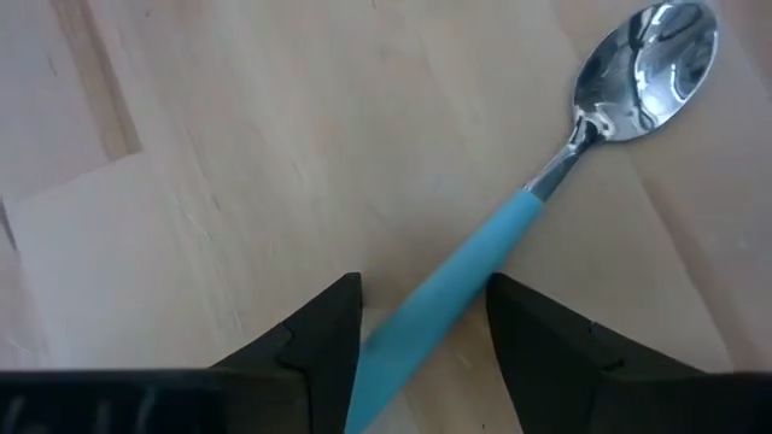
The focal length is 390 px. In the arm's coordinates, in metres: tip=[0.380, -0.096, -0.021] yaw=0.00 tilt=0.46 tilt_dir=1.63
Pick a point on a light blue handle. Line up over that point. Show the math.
Light blue handle: pixel (405, 338)
Spot straight below the gripper: (425, 288)
Offset right in the image ≈ -0.006 m
Offset up in the image ≈ -0.011 m
Image right, in the arm's axes = (cos(yaw), sin(yaw)) = (cos(0.00), sin(0.00)) = (1.000, 0.000)
Image up, in the arm's axes = (-sin(yaw), cos(yaw)) = (0.000, 1.000)
Move = offset right · image right + offset up · image up = -0.006 · (1.000, 0.000) + (-0.011) · (0.000, 1.000) = (-0.006, -0.011) m
Target = tip + move = (0.380, -0.096) + (-0.006, -0.011) = (0.374, -0.107) m
Distance to move = √((-0.006)² + (-0.011)²) = 0.013 m
Lined up already (within 0.02 m)? 0.013 < 0.02, so yes
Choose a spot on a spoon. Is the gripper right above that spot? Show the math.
Spoon: pixel (647, 66)
Spot straight below the gripper: (425, 288)
Offset right in the image ≈ 0.054 m
Offset up in the image ≈ 0.054 m
Image right, in the arm's axes = (cos(yaw), sin(yaw)) = (cos(0.00), sin(0.00)) = (1.000, 0.000)
Image up, in the arm's axes = (-sin(yaw), cos(yaw)) = (0.000, 1.000)
Move = offset right · image right + offset up · image up = 0.054 · (1.000, 0.000) + 0.054 · (0.000, 1.000) = (0.054, 0.054) m
Target = tip + move = (0.380, -0.096) + (0.054, 0.054) = (0.434, -0.042) m
Distance to move = √(0.054² + 0.054²) = 0.076 m
Lined up (within 0.02 m)? 0.076 ≥ 0.02, so no
